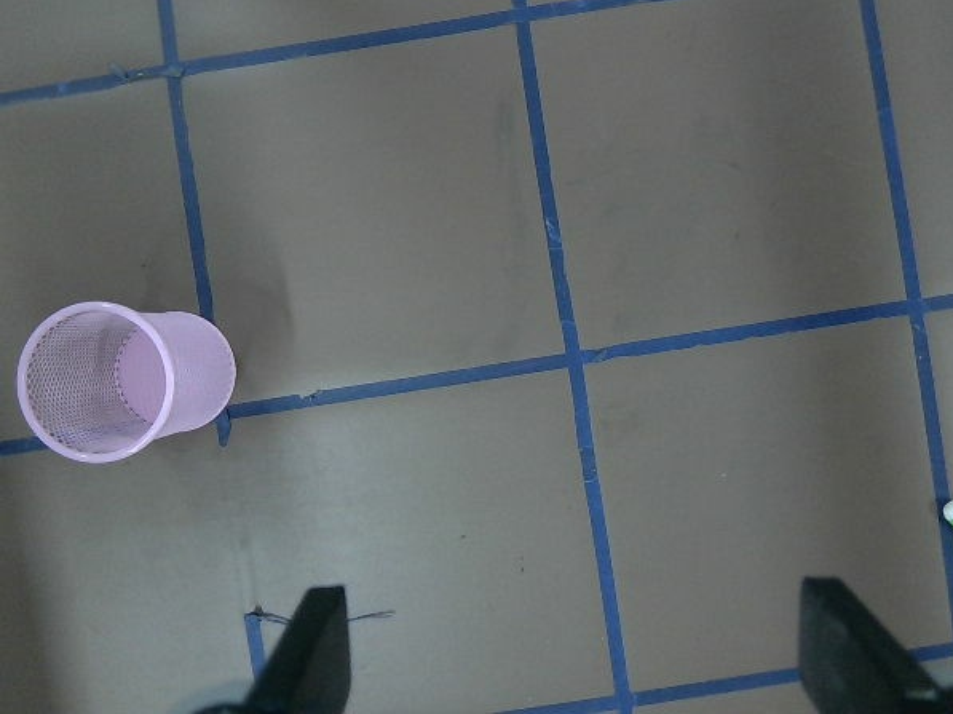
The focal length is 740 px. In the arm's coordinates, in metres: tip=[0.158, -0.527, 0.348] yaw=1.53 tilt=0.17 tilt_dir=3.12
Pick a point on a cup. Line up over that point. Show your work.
Cup: at (120, 382)
Going straight down, the gripper lands at: (536, 444)
Error right in the picture: about -0.284 m
Error up in the picture: about 0.048 m
Picture right, in the arm's axes = (cos(yaw), sin(yaw)) = (cos(1.53), sin(1.53)) = (0.041, 0.999)
Picture up, in the arm's axes = (-sin(yaw), cos(yaw)) = (-0.999, 0.041)
Move = error right * picture right + error up * picture up = -0.284 * (0.041, 0.999) + 0.048 * (-0.999, 0.041) = (-0.060, -0.282) m
New position = tip + move = (0.158, -0.527) + (-0.060, -0.282) = (0.098, -0.809) m
Length of the move = sqrt((-0.060)^2 + (-0.282)^2) = 0.288 m
Lined up to begin with (within 0.02 m)? 0.288 >= 0.02, so no
